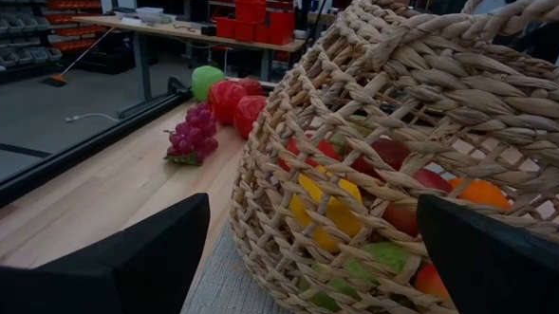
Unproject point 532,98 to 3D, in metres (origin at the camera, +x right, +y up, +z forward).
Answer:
(0.105, 0.024, 0.122)

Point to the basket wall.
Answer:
(413,125)

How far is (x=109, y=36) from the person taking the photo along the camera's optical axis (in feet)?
12.717

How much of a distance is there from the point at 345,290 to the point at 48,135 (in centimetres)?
278.1

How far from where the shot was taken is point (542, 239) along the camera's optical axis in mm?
69

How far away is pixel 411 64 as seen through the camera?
14.3 cm

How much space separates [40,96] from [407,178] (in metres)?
3.806

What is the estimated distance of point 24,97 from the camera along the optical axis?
9.788ft

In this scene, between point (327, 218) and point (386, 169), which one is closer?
point (386, 169)

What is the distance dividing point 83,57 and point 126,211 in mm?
4322

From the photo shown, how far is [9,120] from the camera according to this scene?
250.6 cm

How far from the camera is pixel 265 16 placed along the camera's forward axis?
1.962 m

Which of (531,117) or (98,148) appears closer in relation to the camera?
(531,117)

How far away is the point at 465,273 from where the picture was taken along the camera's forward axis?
0.266 ft

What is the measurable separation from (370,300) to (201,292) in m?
0.150

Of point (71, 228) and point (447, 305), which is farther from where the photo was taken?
point (71, 228)

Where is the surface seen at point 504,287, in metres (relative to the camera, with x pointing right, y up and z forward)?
(0.052, -0.030, 0.068)

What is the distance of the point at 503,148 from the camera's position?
0.417ft
